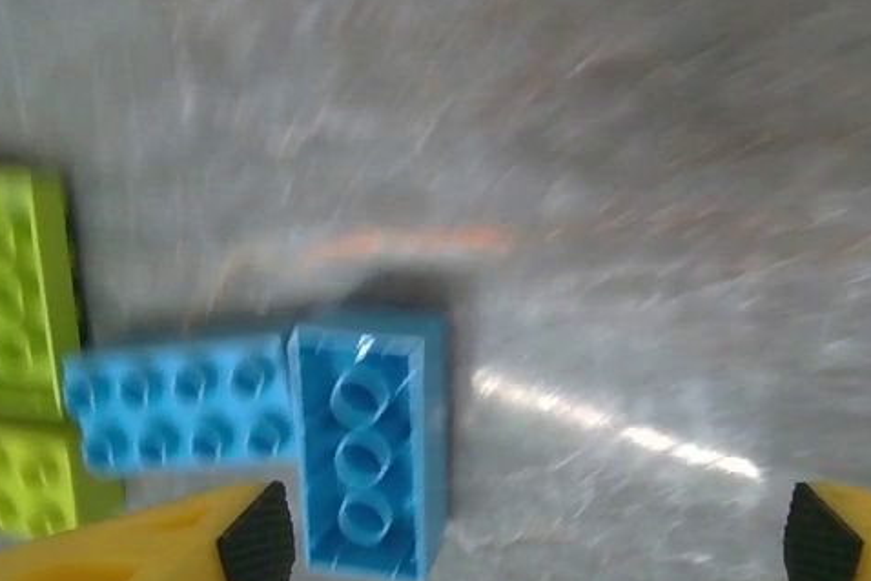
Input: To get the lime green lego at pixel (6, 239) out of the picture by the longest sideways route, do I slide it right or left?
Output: Right.
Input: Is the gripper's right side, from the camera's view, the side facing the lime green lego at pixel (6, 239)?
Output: No.
